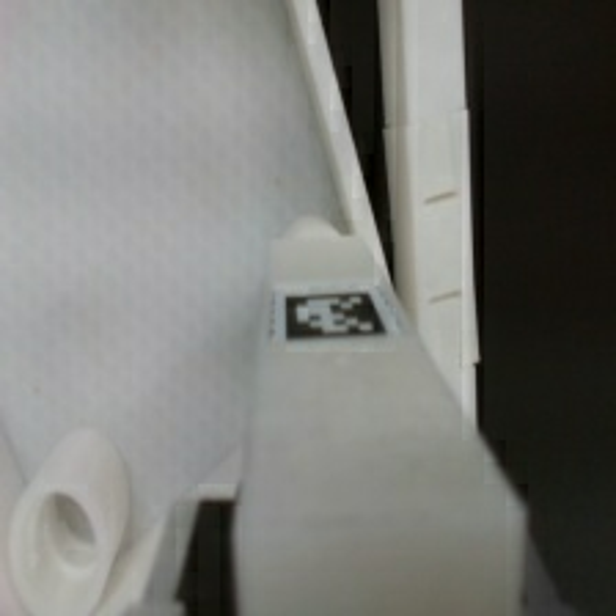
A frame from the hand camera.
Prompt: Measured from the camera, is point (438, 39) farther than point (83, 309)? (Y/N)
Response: N.

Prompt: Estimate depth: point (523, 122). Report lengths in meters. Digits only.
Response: 0.18

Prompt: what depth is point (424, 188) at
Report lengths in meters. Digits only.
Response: 0.15

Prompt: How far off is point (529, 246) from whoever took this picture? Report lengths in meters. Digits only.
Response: 0.18

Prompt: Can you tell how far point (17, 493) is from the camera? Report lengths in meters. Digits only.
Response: 0.17

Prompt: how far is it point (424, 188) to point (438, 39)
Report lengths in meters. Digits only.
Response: 0.03

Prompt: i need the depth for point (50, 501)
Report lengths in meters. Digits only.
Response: 0.16

